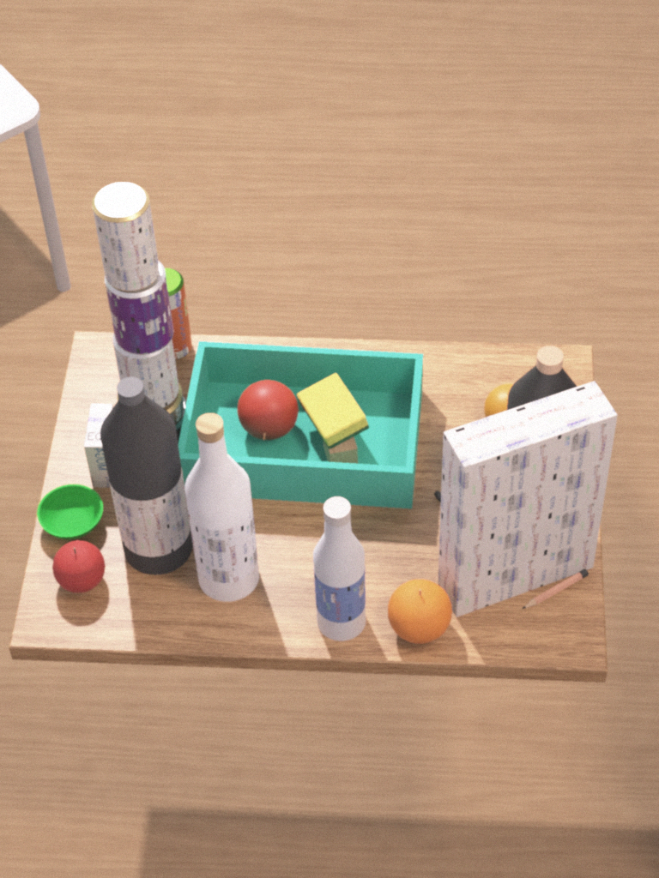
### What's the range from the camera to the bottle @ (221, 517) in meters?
2.02 metres

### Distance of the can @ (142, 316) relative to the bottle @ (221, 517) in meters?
0.28 metres

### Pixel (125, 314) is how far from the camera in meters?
2.11 metres

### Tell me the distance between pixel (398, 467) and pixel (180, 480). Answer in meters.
0.28 metres

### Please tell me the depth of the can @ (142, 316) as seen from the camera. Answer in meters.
2.11 metres

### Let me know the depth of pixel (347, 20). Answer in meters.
4.02 metres

